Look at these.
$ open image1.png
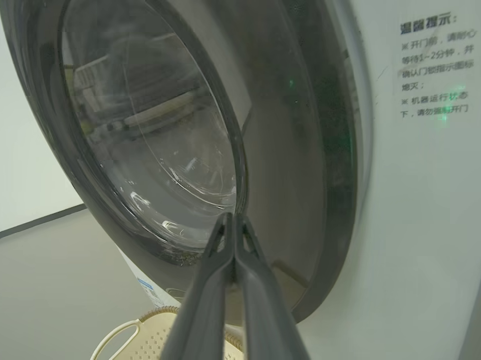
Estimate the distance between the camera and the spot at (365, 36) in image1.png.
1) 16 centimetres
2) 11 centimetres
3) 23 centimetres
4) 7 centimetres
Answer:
2)
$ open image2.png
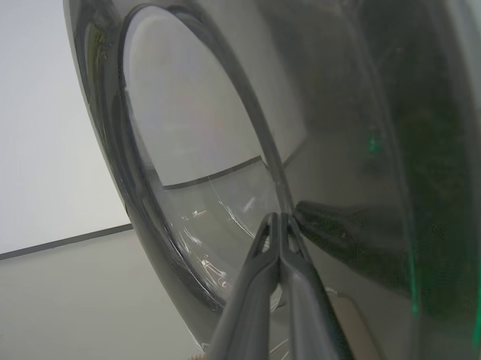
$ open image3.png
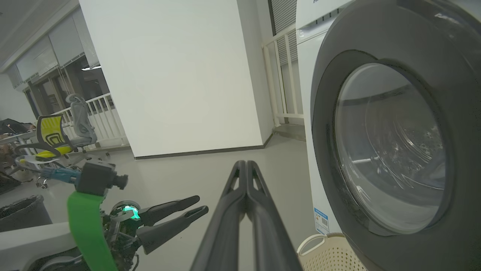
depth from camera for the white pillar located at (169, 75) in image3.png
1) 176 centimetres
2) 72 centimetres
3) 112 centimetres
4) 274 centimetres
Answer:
1)
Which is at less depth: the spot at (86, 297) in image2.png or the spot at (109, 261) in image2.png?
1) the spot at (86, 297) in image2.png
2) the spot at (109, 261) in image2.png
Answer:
1)
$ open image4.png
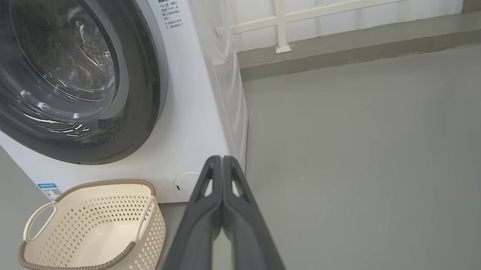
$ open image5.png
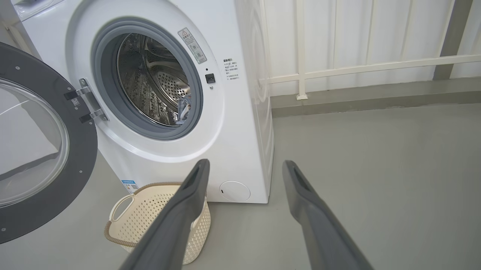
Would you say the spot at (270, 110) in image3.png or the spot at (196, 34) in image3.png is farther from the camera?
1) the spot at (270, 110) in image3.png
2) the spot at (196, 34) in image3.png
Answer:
1)
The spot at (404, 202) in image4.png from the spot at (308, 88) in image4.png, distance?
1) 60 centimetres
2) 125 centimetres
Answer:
1)
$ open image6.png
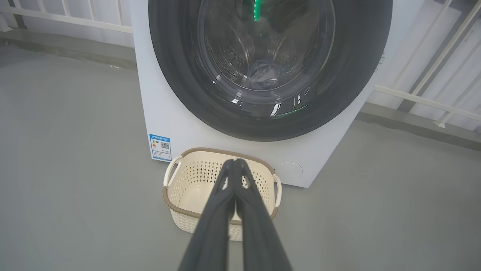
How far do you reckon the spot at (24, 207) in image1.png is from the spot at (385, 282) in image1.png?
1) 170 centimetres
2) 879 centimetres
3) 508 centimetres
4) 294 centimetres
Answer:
1)
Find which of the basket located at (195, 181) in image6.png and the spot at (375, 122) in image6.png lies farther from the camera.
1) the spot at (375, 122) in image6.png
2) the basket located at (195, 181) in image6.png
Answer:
1)
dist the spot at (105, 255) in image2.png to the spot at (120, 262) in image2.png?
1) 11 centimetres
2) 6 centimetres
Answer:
1)
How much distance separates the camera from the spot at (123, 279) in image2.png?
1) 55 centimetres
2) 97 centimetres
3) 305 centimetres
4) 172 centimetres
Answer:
2)
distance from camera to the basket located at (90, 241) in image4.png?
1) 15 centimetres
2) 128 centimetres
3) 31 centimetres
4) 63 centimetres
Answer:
4)
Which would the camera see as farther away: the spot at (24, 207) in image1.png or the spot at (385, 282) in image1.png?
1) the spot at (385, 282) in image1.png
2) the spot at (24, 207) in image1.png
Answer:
2)
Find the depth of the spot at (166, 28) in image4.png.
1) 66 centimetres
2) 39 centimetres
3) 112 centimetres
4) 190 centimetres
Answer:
2)
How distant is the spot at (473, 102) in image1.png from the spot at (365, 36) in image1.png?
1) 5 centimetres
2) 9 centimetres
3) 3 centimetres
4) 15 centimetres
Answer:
1)
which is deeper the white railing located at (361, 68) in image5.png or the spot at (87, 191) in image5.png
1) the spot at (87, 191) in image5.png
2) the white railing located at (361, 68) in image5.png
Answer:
2)
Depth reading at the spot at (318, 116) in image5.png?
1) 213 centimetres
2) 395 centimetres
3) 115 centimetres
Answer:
3)
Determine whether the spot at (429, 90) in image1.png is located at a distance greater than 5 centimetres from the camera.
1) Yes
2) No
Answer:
1)
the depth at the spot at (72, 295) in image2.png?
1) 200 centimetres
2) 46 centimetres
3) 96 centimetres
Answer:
3)
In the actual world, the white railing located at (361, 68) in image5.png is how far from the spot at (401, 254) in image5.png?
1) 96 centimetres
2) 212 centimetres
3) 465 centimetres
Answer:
1)
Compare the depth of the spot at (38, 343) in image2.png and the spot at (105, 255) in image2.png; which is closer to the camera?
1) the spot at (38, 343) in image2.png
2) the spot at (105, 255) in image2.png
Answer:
1)
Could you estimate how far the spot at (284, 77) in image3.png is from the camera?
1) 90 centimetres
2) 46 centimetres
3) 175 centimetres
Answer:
3)
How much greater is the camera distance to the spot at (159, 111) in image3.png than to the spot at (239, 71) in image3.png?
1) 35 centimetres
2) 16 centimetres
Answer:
1)
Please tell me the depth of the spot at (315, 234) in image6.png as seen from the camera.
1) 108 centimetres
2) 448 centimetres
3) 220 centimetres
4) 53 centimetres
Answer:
4)
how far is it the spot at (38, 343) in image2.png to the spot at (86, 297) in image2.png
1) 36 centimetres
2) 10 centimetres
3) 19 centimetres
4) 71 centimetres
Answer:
3)
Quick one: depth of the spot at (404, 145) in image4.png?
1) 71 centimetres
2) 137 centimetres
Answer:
1)
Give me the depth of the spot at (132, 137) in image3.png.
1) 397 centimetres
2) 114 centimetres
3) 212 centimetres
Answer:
3)
